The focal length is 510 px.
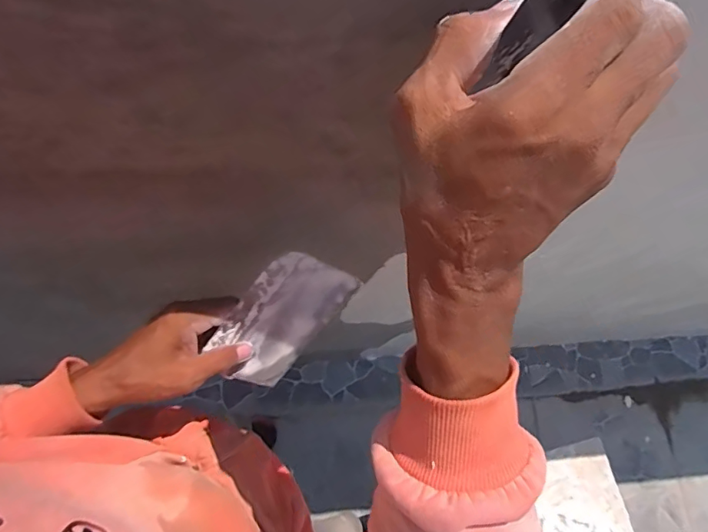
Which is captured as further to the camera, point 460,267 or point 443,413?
point 443,413

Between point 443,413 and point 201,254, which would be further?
point 201,254

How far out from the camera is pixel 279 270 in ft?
1.397

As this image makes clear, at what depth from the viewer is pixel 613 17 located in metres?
0.168

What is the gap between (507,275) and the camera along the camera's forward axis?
220 millimetres

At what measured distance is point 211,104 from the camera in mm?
289

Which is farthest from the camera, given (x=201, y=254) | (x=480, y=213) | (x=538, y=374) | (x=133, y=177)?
(x=538, y=374)

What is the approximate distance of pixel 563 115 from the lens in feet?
0.565

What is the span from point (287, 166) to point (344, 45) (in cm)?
13.0

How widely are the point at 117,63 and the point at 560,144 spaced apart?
0.702 ft

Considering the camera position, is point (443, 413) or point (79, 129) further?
point (79, 129)

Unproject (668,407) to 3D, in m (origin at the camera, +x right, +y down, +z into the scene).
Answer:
(0.863, 0.387, 1.377)

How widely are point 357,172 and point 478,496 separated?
0.235 meters

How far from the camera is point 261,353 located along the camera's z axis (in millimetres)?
472

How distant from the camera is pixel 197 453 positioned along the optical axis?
19.40 inches

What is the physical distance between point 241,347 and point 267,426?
911mm

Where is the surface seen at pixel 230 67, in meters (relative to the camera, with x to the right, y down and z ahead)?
(-0.064, -0.102, 0.262)

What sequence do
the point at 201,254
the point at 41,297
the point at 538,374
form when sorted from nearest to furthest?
the point at 201,254 → the point at 41,297 → the point at 538,374

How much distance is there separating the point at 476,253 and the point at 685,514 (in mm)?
1513

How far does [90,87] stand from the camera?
0.269 meters

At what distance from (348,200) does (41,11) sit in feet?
0.823

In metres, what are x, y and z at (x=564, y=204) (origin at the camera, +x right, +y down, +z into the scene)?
(0.083, -0.024, 0.198)

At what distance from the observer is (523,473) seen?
0.256 meters
